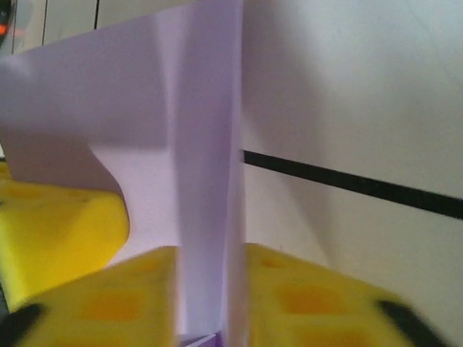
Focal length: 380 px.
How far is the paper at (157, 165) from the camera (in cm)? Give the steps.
Physical size ≈ 6.8 cm
Opposite edges: (9, 167), (240, 165)
Apparent size = √((240 − 9)² + (167 − 165)²) = 231 px
Depth = focal length × physical size / apparent size = 380 × 6.8 / 231 = 11.2 cm
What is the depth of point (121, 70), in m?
0.11
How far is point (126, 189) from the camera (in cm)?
11.3
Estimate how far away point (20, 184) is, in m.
0.11
